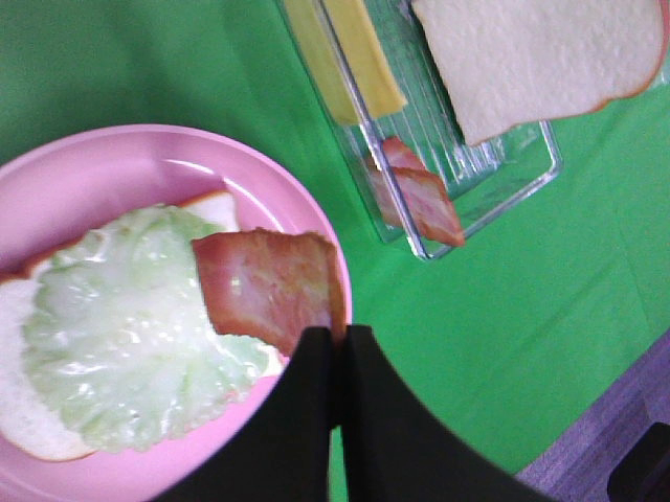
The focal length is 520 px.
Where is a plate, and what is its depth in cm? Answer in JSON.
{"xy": [85, 178], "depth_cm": 24.6}
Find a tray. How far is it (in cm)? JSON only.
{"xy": [487, 177], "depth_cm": 38.9}
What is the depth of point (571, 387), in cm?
44.6
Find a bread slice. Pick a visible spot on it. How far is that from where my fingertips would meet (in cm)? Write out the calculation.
Where the fingertips would meet: pixel (332, 363), depth ≈ 12.1 cm
Bread slice: pixel (517, 62), depth ≈ 32.1 cm
Ahead = object depth − fingertip depth = 32.1 − 12.1 = 20.0 cm
Right of the fingertips ≈ 11.4 cm
Down from the fingertips ≈ -13.4 cm
Distance = √(ahead² + right² + down²) = √(20.0² + 11.4² + (-13.4)²) = 26.6 cm
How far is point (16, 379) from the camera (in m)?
0.23
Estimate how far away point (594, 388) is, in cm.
46.1
